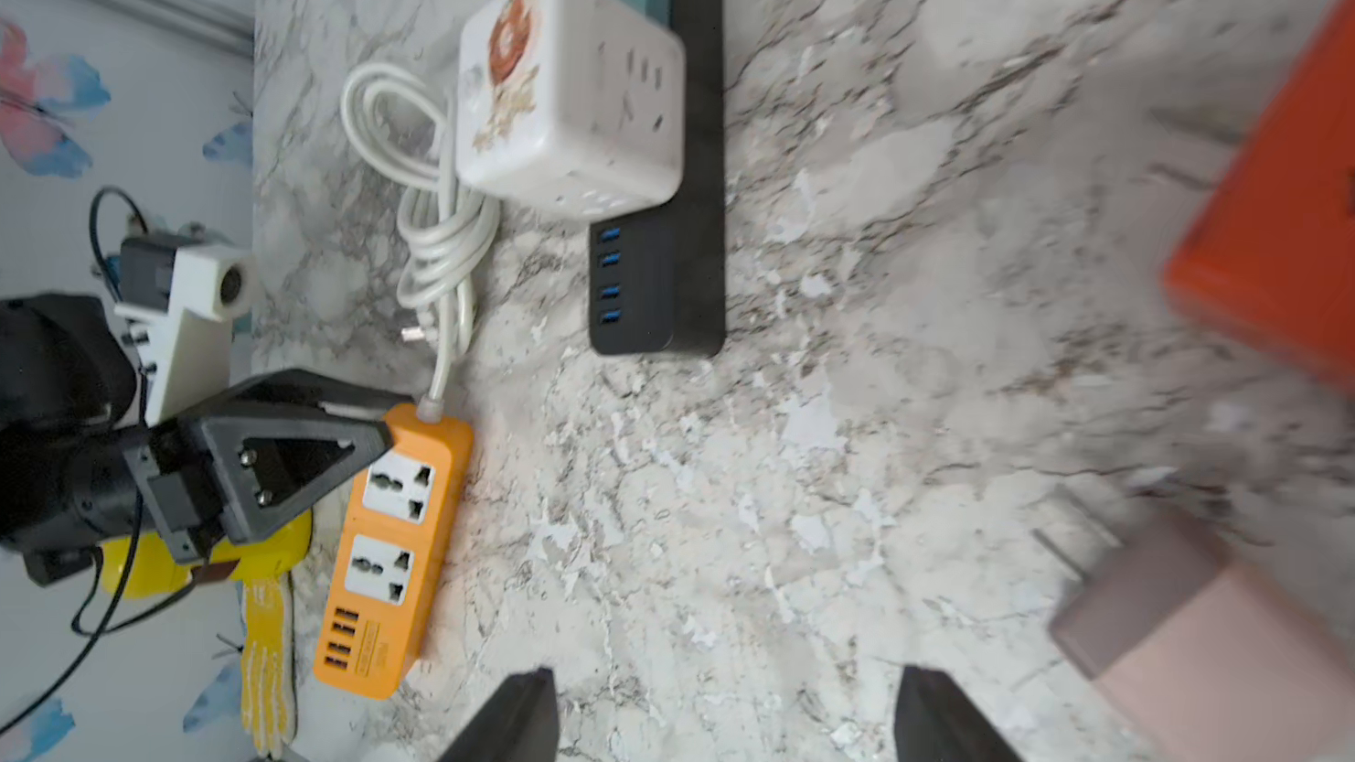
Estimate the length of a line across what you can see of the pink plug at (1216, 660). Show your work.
Physical span ≈ 4.2 cm
Edges: (1139, 732), (1287, 595)
Span in pixels = sqrt((1287 - 1139)^2 + (732 - 595)^2) = 202 px
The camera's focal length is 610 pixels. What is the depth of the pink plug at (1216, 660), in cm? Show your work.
Distance = focal length * physical span / span in pixels = 610 * 4.2 / 202 = 12.7 cm
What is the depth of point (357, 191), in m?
0.479
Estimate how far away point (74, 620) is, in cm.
53.8
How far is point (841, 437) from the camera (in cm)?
21.6
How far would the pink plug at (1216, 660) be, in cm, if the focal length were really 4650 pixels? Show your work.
Distance = focal length * physical span / span in pixels = 4650 * 4.2 / 202 = 96.7 cm
